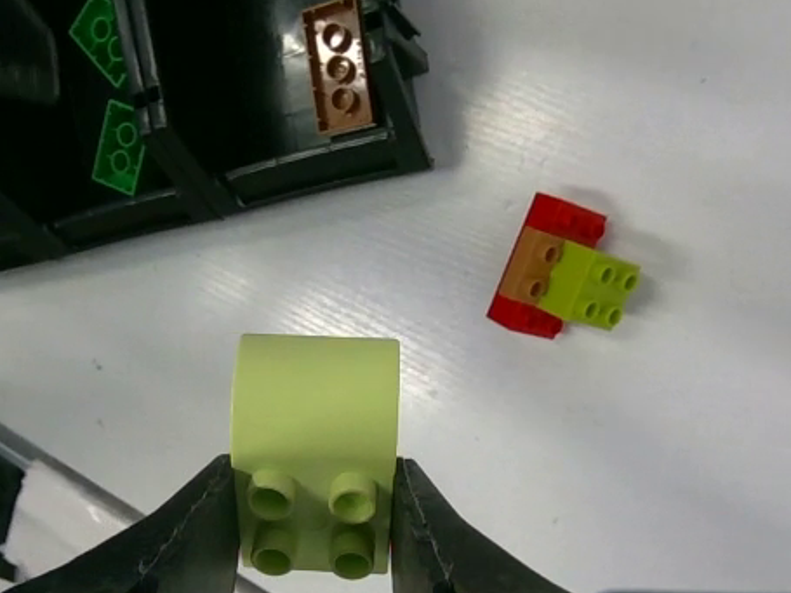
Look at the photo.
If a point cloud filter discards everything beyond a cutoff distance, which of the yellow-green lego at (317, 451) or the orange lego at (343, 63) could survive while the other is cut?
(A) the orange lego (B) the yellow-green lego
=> (B)
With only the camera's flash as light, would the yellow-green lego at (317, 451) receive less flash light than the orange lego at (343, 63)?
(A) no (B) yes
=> (A)
